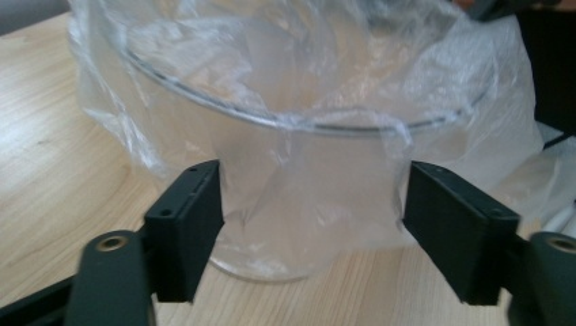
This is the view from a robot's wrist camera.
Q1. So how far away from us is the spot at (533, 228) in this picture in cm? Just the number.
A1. 27.8

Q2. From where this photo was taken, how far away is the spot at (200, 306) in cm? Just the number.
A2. 19.0

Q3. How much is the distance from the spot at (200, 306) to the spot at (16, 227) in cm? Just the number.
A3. 14.1

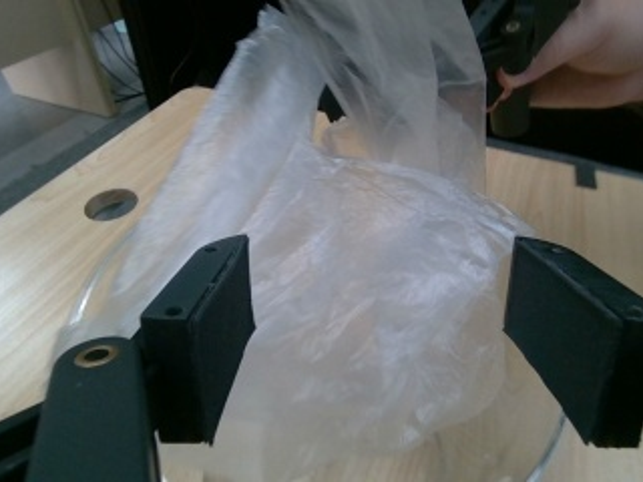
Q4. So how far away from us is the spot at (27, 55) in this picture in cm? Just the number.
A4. 156.6

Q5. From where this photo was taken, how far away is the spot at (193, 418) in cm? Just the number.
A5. 7.4

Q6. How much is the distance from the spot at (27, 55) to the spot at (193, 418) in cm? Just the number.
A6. 192.5

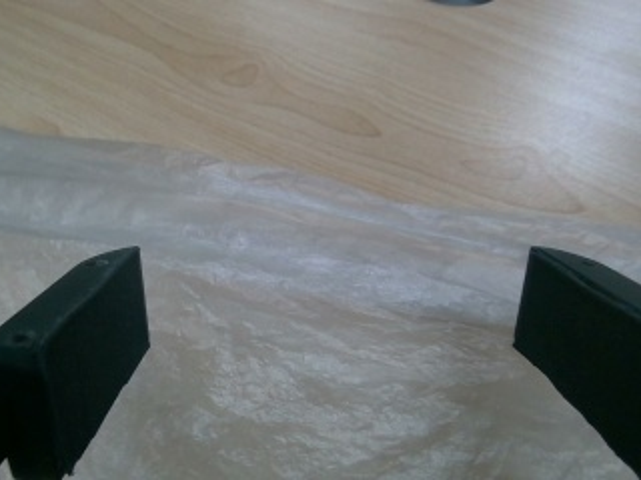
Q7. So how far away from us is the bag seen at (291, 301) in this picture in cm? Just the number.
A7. 12.1

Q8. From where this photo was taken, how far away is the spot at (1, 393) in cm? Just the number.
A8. 5.8

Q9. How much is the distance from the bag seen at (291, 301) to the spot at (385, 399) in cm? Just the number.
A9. 3.5

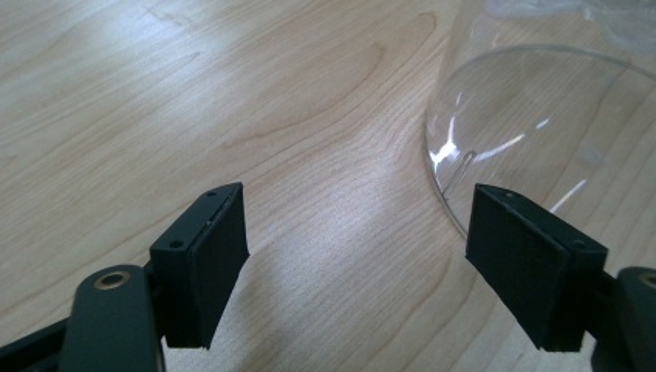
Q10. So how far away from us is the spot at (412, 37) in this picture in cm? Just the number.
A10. 18.0

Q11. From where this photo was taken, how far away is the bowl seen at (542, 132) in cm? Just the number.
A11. 15.1

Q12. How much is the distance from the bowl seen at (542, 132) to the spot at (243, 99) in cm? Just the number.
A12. 13.8

